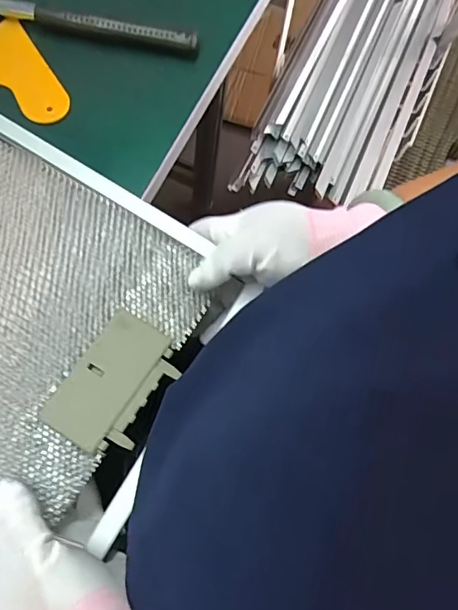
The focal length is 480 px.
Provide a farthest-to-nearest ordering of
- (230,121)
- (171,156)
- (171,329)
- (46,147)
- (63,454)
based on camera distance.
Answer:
1. (230,121)
2. (171,156)
3. (46,147)
4. (171,329)
5. (63,454)

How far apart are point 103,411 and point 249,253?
0.130 m

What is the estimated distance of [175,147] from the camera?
1.404 feet

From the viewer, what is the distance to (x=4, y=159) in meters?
0.346

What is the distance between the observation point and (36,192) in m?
0.339

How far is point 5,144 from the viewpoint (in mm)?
348

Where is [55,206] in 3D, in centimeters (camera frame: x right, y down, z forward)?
(-12.0, -6.6, 33.5)

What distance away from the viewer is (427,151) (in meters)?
0.784

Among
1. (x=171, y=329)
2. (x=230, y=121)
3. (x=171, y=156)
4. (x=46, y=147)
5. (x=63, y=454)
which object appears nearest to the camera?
(x=63, y=454)

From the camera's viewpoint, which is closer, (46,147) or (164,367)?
(164,367)

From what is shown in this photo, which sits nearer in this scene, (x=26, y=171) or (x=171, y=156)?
(x=26, y=171)

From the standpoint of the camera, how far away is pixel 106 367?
29.4 cm

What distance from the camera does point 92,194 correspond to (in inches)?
13.27

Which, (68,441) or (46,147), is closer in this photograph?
(68,441)

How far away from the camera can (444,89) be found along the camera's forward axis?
32.75 inches

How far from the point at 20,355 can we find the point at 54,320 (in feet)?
0.100

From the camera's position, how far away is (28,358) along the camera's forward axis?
0.974 feet

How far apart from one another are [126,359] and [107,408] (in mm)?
33

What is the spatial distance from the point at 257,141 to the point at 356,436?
0.503 m

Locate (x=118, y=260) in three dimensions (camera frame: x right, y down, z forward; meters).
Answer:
(-0.075, -0.029, 0.326)

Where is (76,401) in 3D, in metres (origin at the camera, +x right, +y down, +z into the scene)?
(-0.093, 0.059, 0.284)

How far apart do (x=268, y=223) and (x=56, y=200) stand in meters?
0.148

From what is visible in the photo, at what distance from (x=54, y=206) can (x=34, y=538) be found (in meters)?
0.215
